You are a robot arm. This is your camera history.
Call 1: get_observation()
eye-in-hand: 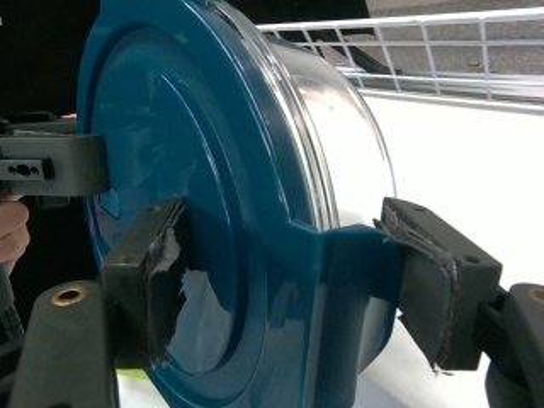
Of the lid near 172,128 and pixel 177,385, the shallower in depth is the lid near 172,128.
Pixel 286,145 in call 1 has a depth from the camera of 7 centimeters.
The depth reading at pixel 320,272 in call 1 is 6 centimeters.
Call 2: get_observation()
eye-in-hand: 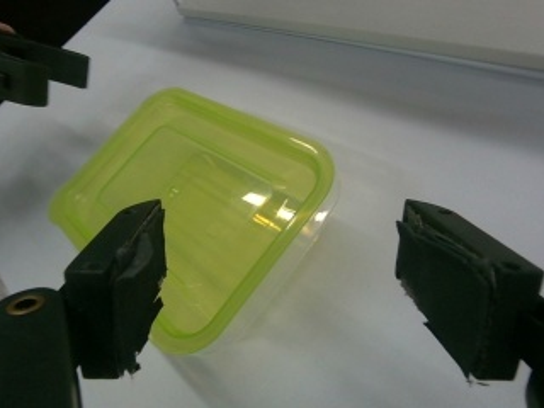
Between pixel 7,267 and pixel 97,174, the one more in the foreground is pixel 97,174.
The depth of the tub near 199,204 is 24 centimeters.
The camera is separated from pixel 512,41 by 20 centimeters.
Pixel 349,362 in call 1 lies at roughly 7 centimeters from the camera.
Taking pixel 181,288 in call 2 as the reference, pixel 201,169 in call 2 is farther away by 4 centimeters.
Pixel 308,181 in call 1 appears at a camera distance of 7 centimeters.
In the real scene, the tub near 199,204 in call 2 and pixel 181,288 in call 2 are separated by 6 centimeters, point to point.
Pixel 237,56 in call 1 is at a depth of 7 centimeters.
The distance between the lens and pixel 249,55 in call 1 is 8 centimeters.
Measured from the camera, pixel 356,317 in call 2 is 18 centimeters away.
